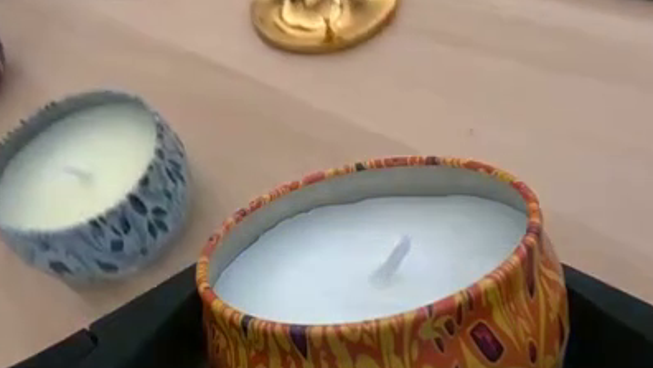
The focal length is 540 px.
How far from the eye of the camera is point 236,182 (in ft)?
0.64

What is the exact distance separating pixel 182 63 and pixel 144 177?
0.334 feet

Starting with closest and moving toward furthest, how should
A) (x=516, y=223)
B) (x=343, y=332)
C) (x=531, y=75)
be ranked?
(x=343, y=332) < (x=516, y=223) < (x=531, y=75)

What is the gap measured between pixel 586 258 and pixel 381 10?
0.13 m

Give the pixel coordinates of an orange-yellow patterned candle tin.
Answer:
(383, 311)

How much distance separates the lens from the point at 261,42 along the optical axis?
0.797ft

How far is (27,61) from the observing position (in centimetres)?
25.4

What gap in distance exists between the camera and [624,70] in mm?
391

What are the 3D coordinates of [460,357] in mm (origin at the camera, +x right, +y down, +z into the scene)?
(18, 23, 70)

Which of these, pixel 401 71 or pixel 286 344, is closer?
pixel 286 344

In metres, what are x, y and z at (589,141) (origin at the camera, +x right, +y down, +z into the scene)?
(0.092, -0.015, 0.188)

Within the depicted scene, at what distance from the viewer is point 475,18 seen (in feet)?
0.77

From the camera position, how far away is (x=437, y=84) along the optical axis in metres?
0.21

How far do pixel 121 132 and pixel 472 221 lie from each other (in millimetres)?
125

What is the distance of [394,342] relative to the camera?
0.225 feet

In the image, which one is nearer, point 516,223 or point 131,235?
point 516,223

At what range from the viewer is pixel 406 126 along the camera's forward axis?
20.3cm

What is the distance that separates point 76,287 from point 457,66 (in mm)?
165
